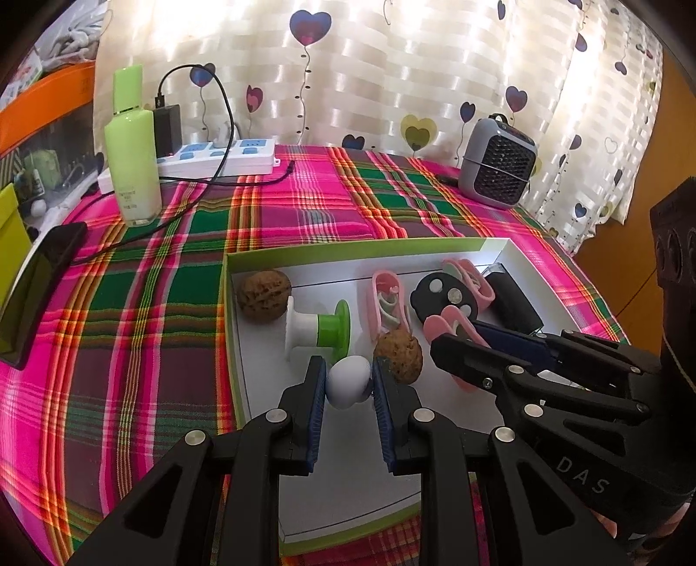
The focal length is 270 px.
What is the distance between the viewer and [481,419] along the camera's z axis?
13.6cm

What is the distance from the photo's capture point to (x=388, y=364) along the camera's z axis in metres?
0.110

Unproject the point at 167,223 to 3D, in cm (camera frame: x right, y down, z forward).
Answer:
(-16.6, -6.7, 20.1)

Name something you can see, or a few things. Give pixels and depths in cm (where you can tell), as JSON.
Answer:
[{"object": "white tray", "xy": [244, 348], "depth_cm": 14.0}, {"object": "green bottle", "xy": [133, 148]}, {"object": "white power strip", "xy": [218, 159], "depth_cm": 25.6}, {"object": "dark phone", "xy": [35, 279]}]

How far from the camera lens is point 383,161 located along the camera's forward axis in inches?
15.45

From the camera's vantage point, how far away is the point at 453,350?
11.9cm

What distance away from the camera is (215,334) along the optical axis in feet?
0.471

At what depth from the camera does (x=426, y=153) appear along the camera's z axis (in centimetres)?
46.7

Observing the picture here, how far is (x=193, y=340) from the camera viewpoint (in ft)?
0.450

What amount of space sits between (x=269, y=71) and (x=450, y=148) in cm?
37.2

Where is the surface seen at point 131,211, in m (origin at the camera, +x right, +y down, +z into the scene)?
(-0.202, -0.079, 0.179)

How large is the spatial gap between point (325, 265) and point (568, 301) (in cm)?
29.1

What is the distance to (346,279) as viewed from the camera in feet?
0.595

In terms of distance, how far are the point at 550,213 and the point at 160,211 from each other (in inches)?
39.69

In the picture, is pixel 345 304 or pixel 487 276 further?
pixel 487 276

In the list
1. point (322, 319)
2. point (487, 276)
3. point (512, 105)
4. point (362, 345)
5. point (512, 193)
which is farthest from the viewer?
point (512, 105)

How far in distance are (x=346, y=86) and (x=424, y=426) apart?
0.466 metres

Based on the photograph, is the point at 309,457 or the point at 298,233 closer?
the point at 309,457
